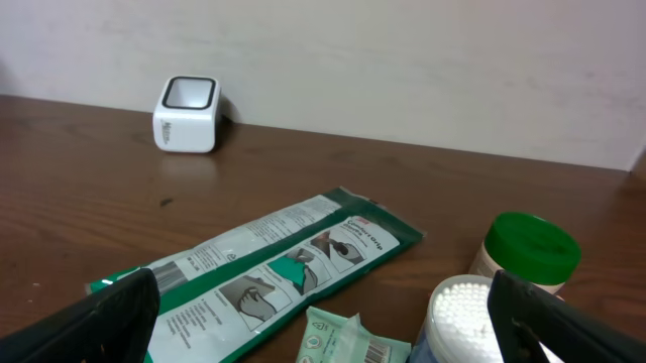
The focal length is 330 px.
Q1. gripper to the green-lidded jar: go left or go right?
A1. right

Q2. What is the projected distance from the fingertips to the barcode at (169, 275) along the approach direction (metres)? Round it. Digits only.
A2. 0.15

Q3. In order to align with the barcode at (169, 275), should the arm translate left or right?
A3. left

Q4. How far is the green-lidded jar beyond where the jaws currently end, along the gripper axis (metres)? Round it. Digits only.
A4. 0.14

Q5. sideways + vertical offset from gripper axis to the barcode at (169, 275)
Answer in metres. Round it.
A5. left by 0.13; down by 0.12

